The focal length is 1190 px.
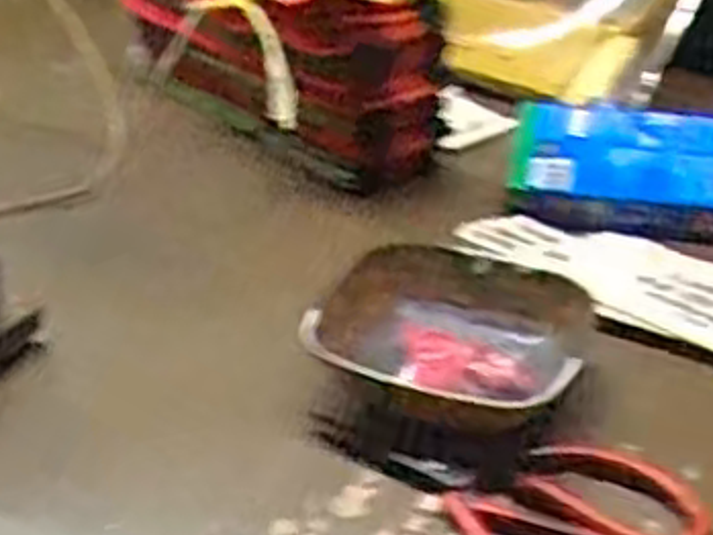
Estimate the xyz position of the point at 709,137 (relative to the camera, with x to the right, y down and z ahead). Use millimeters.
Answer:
(244, -91, 845)

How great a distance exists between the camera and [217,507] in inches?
21.59

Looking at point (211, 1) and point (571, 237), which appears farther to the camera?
point (211, 1)

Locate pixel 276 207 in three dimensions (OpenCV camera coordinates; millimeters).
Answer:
(-54, -41, 809)

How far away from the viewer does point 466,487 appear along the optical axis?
55.0cm

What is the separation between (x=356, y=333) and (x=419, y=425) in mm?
63

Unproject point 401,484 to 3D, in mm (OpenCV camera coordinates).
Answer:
(20, 99, 552)

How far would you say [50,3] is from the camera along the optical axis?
0.866 m

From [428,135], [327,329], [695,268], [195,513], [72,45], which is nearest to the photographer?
[195,513]

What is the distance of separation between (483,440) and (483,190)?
0.321 metres

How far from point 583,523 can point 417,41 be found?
1.155ft

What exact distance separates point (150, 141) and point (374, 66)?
178mm

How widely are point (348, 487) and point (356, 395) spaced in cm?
5.0

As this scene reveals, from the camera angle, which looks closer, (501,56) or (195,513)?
(195,513)

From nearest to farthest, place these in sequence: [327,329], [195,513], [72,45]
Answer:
[195,513] → [327,329] → [72,45]

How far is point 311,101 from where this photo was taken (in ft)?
2.628

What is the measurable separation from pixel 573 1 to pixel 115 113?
409 mm

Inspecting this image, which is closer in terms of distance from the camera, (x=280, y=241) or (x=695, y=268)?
(x=695, y=268)

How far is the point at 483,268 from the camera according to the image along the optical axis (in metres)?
0.656

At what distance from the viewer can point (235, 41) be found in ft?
2.839

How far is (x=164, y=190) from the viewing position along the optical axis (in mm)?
821

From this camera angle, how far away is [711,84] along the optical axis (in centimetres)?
96.7

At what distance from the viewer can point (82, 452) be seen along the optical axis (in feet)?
1.883
